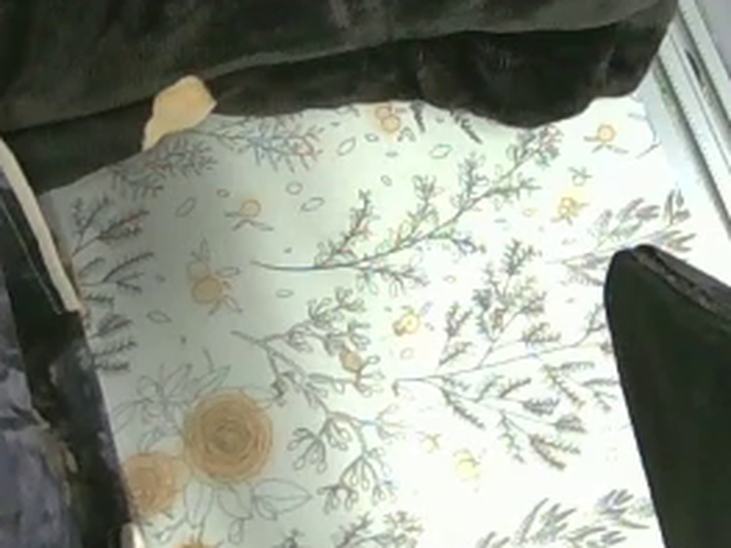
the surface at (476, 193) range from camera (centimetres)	52
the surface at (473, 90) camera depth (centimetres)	46
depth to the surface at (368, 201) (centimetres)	51
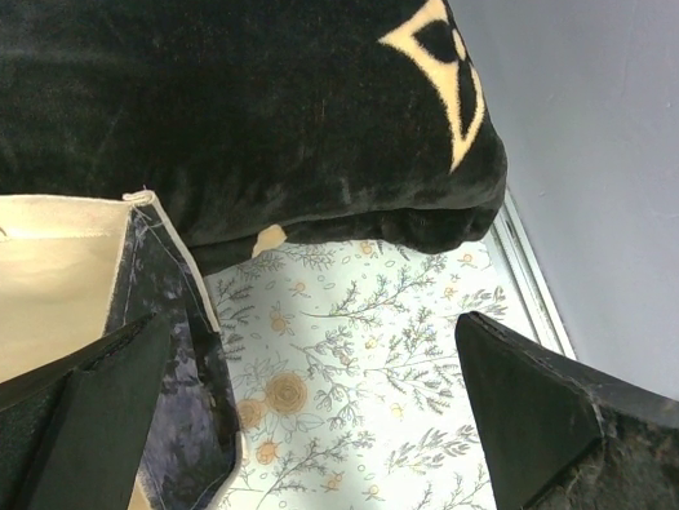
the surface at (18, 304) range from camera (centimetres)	32
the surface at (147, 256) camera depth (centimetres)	23
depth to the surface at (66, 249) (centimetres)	24
